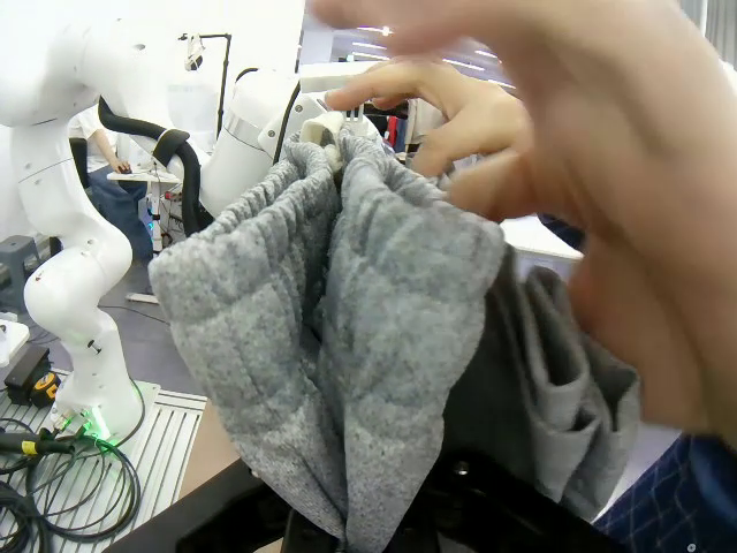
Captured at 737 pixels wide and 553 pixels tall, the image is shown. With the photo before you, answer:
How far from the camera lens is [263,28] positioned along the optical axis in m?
3.13

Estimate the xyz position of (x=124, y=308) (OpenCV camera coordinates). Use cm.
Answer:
(-156.5, 13.0, 236.4)

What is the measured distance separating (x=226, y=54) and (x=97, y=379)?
2.15m

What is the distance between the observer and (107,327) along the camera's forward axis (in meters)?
0.64

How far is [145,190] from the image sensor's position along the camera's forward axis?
2482 mm

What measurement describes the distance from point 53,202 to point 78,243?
0.283 feet

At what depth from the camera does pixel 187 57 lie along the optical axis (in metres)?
2.08

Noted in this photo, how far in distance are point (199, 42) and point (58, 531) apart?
248.3 cm

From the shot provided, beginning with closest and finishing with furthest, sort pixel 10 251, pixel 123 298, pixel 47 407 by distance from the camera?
pixel 47 407
pixel 10 251
pixel 123 298

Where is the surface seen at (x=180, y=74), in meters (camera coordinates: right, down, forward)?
(-1.145, -1.295, 2.124)

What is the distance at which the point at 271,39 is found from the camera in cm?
324.3

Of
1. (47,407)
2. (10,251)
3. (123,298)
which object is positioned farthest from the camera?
(123,298)

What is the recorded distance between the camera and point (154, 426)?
0.75 meters

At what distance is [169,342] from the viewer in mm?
2172

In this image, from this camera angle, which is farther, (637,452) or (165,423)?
(637,452)

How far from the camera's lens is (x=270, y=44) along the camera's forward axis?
128.51 inches

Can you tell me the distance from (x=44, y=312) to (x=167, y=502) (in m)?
0.38

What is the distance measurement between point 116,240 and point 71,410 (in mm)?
355

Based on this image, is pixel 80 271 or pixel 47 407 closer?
pixel 80 271

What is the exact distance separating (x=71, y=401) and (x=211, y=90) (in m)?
2.13

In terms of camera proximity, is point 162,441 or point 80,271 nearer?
point 80,271

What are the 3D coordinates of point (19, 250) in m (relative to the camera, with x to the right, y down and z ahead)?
(-2.090, -0.223, 1.857)

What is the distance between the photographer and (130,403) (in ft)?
2.39
